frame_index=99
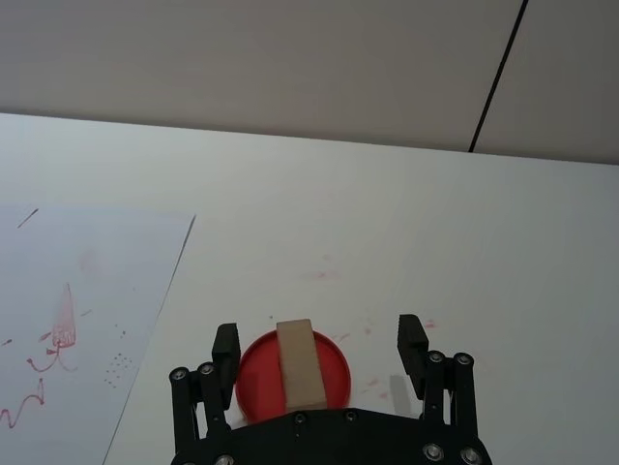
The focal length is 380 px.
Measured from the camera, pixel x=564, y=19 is 33.0 centimetres away.
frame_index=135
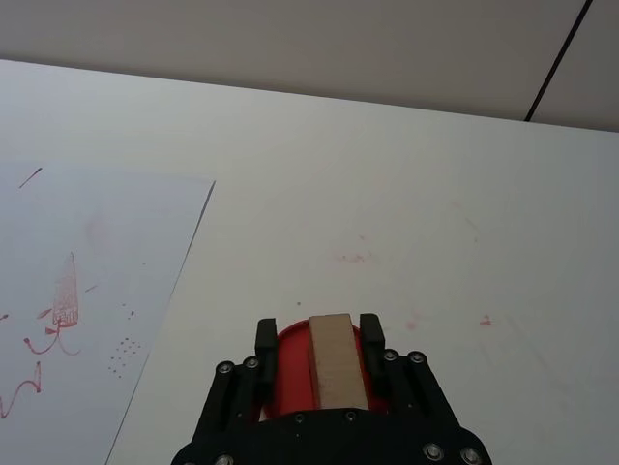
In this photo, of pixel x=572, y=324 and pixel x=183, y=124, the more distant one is pixel x=183, y=124.
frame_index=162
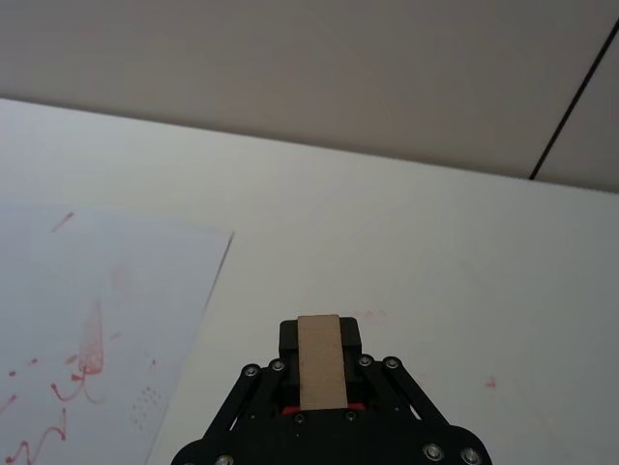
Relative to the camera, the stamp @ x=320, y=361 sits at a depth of 14.3 centimetres.
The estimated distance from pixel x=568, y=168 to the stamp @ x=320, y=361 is 36.7 centimetres.
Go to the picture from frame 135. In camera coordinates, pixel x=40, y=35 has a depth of 36.1 centimetres.
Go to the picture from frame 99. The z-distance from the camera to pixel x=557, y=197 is 35.1 centimetres.
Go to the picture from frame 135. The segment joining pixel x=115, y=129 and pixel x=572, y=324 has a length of 35.8 centimetres.
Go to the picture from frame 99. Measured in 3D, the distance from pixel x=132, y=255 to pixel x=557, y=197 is 37.3 centimetres.
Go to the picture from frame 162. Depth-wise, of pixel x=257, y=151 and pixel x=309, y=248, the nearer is pixel x=309, y=248.
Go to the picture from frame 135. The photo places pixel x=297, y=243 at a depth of 25.2 centimetres.
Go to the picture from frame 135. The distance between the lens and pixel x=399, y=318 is 22.3 centimetres.
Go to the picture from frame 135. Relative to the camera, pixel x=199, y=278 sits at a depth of 23.2 centimetres.
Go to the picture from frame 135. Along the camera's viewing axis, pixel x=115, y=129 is 31.0 centimetres out.
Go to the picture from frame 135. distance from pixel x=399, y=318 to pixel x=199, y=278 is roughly 12.3 centimetres
